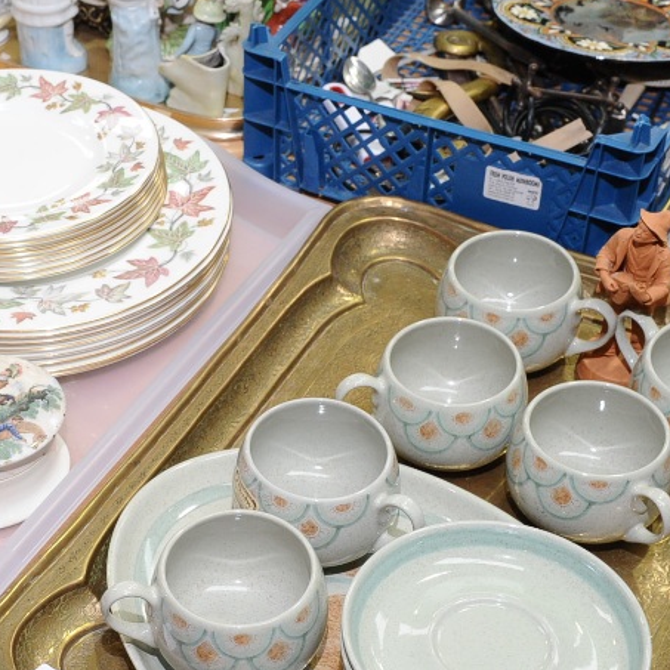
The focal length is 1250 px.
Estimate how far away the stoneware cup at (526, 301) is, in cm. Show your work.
Endpoints: (455, 248), (604, 345)
True size ≈ 15.9 cm
Size in the image = √((604 - 455)² + (345 - 248)²) = 178 px
Distance = focal length × true size / size in the image = 1250 × 15.9 / 178 = 111.7 cm
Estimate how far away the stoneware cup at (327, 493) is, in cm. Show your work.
Endpoints: (233, 506), (419, 507)
True size ≈ 14.3 cm
Size in the image = √((419 - 233)² + (507 - 506)²) = 186 px
Distance = focal length × true size / size in the image = 1250 × 14.3 / 186 = 96.1 cm
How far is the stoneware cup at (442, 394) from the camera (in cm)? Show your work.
Endpoints: (389, 341), (507, 448)
True size ≈ 12.8 cm
Size in the image = √((507 - 389)² + (448 - 341)²) = 159 px
Distance = focal length × true size / size in the image = 1250 × 12.8 / 159 = 100.6 cm
